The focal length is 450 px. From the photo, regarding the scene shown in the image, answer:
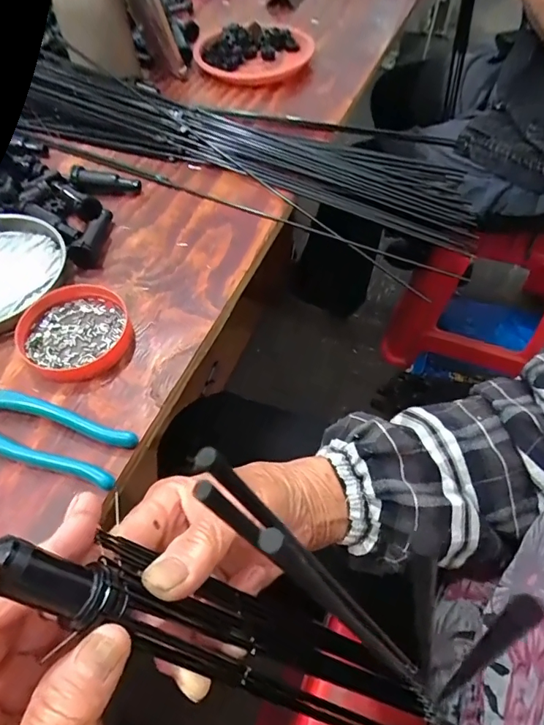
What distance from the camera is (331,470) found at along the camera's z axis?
0.916ft

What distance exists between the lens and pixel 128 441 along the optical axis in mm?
293

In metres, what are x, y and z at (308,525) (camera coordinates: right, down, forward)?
(0.021, 0.095, 0.266)

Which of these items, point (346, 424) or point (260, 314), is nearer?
point (346, 424)

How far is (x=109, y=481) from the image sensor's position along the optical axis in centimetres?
27.9

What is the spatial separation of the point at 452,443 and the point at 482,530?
0.053 m

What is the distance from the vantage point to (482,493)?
11.07 inches

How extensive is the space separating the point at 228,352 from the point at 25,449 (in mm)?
1023

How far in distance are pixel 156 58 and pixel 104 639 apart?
687 mm

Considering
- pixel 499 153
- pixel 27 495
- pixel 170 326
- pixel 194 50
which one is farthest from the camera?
pixel 499 153

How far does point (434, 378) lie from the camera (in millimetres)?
1162

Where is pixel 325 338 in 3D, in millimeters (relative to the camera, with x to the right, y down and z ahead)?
(157, -73, 1348)

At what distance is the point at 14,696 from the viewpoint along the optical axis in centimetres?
17.9

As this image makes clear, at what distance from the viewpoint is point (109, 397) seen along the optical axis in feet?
1.065

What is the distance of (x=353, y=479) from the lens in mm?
275

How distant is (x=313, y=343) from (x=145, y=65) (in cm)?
84.4

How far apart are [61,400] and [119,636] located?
19.6cm

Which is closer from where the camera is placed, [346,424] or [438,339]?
[346,424]

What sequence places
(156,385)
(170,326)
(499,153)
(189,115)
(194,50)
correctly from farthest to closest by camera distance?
(499,153)
(194,50)
(189,115)
(170,326)
(156,385)

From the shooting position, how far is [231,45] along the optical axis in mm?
638

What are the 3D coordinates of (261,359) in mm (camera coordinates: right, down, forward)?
(-31, -10, 1335)

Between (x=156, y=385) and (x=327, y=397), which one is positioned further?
(x=327, y=397)

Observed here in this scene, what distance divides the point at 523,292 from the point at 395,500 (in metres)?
1.355
